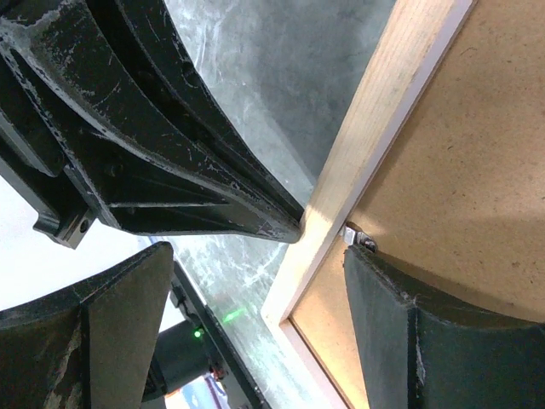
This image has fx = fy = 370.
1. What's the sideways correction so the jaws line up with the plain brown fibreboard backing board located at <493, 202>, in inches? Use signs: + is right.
2.5
